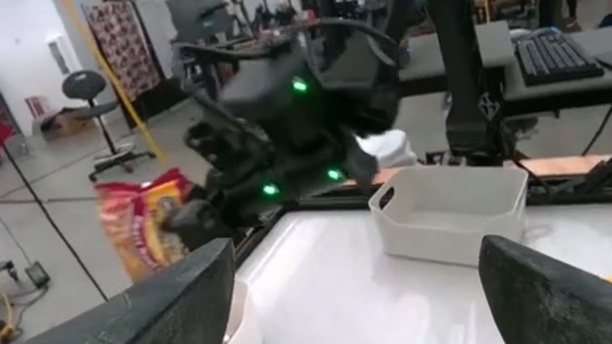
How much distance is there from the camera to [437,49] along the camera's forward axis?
1174mm

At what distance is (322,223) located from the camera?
75.3 centimetres

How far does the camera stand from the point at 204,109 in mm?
372

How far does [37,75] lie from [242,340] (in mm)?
6305

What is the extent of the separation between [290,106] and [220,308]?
0.247 meters

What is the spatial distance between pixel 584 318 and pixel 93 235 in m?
3.479

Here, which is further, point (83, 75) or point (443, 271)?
point (83, 75)

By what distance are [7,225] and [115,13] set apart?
3.114 metres

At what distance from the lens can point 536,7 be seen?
3.004 meters

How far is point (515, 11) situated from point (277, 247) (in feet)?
10.274

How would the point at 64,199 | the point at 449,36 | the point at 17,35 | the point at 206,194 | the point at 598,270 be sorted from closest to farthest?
the point at 206,194 → the point at 598,270 → the point at 449,36 → the point at 64,199 → the point at 17,35

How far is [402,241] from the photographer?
59.0cm

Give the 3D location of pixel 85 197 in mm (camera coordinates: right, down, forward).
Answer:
(-1996, 232, 3983)

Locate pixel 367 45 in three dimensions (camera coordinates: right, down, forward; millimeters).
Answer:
(59, -119, 406)

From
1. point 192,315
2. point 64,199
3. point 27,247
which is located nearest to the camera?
point 192,315

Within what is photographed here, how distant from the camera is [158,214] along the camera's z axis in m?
0.427

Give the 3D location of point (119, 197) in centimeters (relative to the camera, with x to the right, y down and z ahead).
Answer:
(-18.3, 2.5, 43.0)

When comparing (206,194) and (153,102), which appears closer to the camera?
(206,194)

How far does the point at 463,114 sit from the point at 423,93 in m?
0.446

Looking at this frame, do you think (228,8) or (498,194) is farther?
(228,8)

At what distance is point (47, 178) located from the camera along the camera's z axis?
4.962 meters

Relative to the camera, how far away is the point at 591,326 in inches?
2.65

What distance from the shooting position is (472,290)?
0.509m
